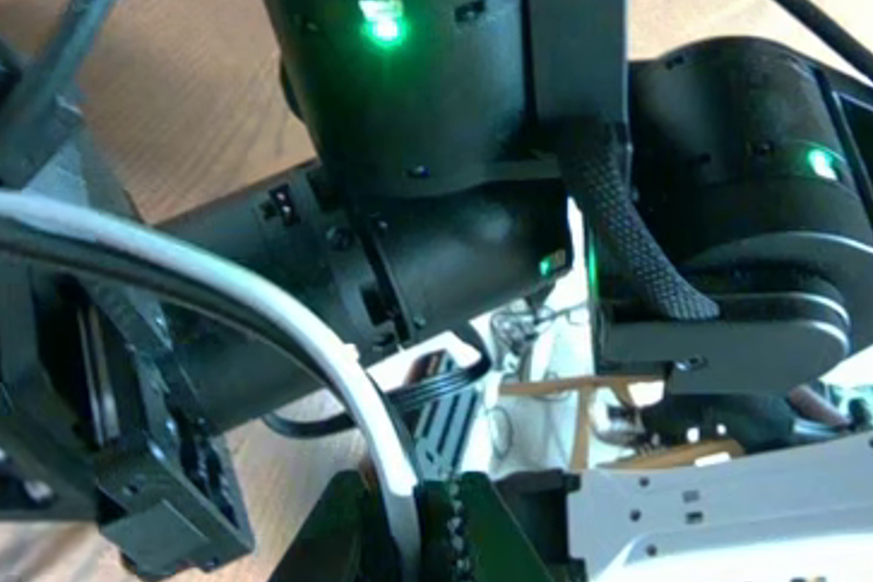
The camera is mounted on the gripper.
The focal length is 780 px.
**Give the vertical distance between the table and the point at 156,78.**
0.0 in

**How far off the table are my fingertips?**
11.8 in

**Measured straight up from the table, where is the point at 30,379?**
8.4 in

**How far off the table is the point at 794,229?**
13.5 in

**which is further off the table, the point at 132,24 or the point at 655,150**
the point at 655,150

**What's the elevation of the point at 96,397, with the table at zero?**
8.6 in

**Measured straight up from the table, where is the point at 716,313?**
12.7 in

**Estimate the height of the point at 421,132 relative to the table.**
11.5 in

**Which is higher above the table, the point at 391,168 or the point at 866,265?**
the point at 866,265

